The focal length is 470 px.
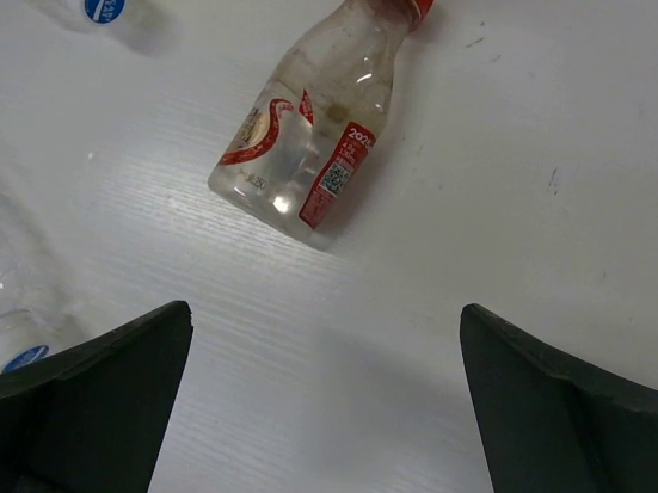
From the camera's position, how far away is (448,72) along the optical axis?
253 millimetres

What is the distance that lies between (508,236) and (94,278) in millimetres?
234

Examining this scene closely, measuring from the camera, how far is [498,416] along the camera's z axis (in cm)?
11.1

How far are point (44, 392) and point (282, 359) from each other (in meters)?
0.180

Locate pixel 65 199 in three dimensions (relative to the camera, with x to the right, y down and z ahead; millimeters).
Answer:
(-159, -28, 285)

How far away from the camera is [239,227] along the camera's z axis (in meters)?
0.265

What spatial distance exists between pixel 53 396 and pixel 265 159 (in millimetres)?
148

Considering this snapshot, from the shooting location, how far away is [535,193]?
240 mm

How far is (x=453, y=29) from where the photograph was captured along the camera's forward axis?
25.5 centimetres

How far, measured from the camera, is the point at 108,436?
9.9cm

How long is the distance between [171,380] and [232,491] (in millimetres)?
151

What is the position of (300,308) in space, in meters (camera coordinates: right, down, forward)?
(-0.015, 0.034, 0.255)

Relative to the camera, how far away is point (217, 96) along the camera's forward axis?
0.275m

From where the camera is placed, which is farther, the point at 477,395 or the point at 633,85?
the point at 633,85

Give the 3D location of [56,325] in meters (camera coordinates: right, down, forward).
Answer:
(-0.161, 0.047, 0.278)

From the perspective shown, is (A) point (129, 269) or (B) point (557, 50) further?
(A) point (129, 269)

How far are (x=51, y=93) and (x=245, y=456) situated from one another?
247 mm

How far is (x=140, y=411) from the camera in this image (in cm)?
11.5

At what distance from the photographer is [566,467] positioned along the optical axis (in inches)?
3.02

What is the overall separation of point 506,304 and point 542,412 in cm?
15.9

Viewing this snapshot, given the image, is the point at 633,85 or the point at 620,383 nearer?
the point at 620,383

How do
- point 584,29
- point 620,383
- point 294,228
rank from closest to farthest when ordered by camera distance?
point 620,383 < point 294,228 < point 584,29

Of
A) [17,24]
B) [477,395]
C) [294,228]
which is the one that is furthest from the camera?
[17,24]
